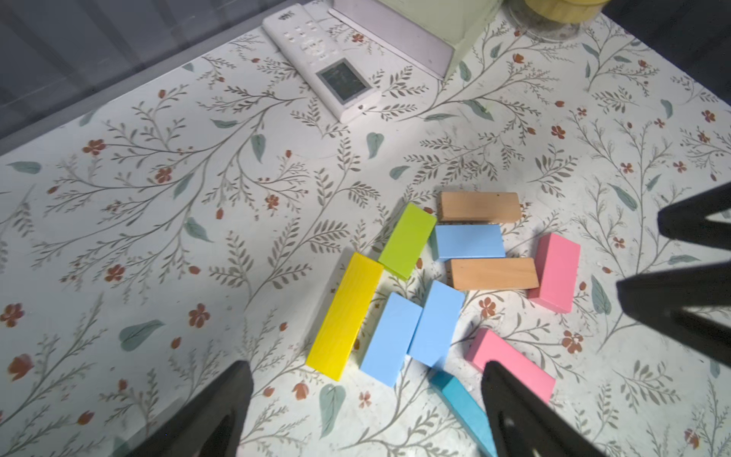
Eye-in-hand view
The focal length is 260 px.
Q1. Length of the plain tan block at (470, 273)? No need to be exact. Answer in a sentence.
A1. End to end, the plain tan block at (470, 273) spans about 0.08 m.

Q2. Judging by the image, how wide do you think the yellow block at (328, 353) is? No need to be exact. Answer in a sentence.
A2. The span of the yellow block at (328, 353) from edge to edge is 0.03 m.

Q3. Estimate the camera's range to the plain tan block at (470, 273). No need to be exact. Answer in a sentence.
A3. The z-distance from the camera to the plain tan block at (470, 273) is 0.22 m.

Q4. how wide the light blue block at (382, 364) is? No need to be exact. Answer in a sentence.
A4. In reality, the light blue block at (382, 364) is 0.03 m wide.

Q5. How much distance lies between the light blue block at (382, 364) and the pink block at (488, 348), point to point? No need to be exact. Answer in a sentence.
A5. The distance from the light blue block at (382, 364) to the pink block at (488, 348) is 0.09 m.

